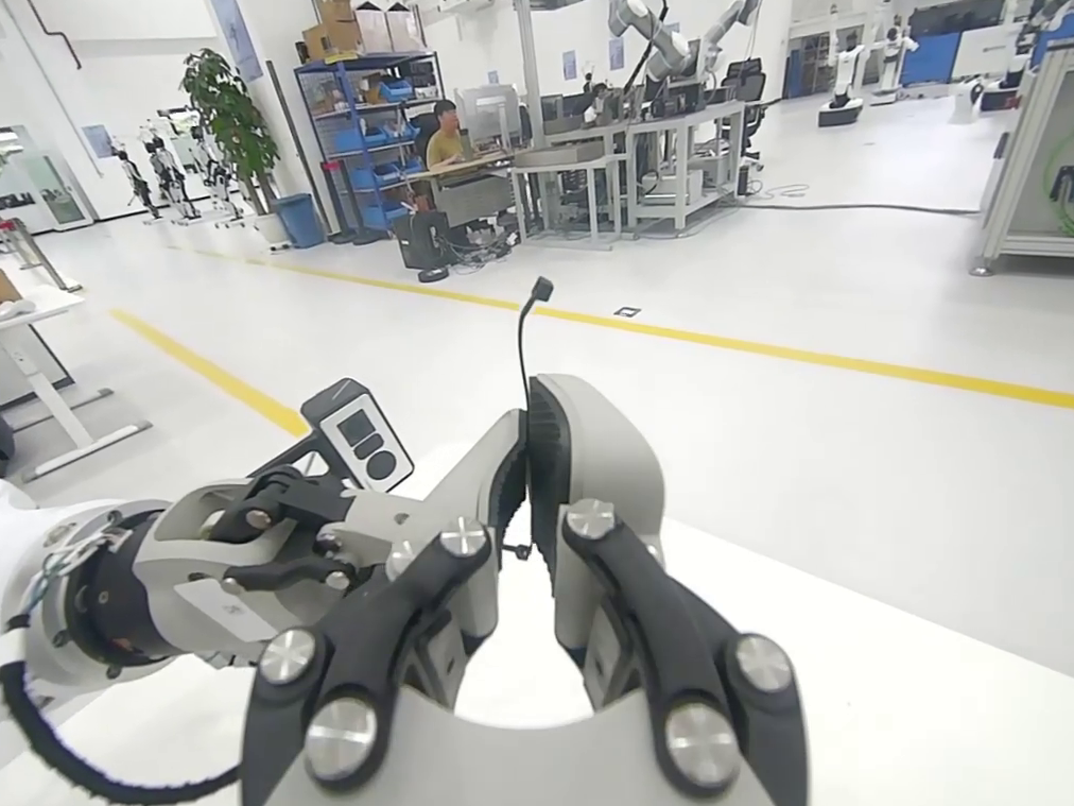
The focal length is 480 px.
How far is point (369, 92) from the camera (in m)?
4.62
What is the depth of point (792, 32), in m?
5.44
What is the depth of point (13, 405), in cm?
272.6
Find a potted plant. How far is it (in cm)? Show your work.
Location: (213, 85)
Edge pixels: (217, 141), (262, 115)
Apparent size = √((262 − 217)² + (141 − 115)²) = 52 px
Physical size ≈ 53.0 cm
Distance from the camera = focal length × physical size / apparent size = 480 × 53.0 / 52 = 489.2 cm
